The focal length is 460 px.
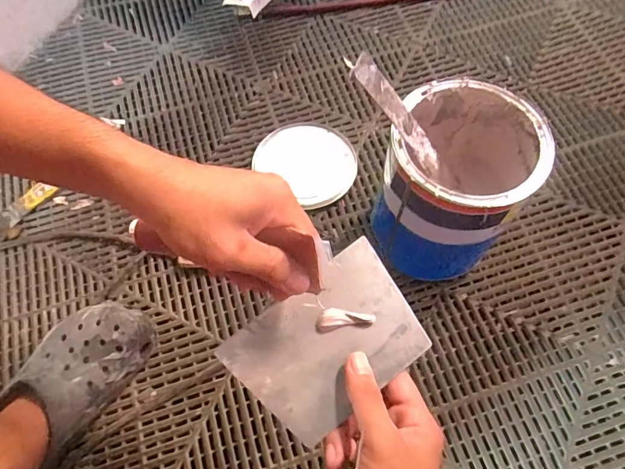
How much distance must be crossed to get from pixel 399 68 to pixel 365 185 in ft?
0.726

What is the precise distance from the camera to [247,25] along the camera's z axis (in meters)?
0.810

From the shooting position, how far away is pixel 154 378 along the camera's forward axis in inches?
22.67

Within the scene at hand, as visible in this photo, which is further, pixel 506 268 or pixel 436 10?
pixel 436 10

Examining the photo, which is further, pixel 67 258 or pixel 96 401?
pixel 67 258

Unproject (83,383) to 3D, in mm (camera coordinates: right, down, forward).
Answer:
(-256, 166, 513)

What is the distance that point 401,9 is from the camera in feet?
2.620

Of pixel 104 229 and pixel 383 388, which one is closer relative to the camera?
pixel 383 388

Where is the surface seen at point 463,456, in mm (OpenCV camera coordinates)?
(172, 253, 523)

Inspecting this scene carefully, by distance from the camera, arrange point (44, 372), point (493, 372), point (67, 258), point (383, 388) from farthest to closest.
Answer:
point (67, 258)
point (493, 372)
point (44, 372)
point (383, 388)

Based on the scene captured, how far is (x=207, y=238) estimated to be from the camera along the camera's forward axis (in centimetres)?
27.4

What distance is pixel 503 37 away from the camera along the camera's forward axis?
76.9cm

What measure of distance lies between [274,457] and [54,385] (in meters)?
0.257

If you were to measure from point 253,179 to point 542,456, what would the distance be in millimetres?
472

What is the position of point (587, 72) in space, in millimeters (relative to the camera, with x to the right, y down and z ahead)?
(436, -256, 728)

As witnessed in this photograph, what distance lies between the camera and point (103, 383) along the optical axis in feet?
1.725

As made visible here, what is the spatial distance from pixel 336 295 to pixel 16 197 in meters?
0.557

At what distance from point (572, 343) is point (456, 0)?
1.942ft

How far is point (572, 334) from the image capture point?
56.6cm

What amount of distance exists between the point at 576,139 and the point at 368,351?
1.771 feet

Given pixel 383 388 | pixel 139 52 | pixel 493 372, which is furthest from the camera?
pixel 139 52

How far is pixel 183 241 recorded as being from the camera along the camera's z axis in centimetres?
27.6

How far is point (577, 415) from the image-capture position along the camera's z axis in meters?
0.532
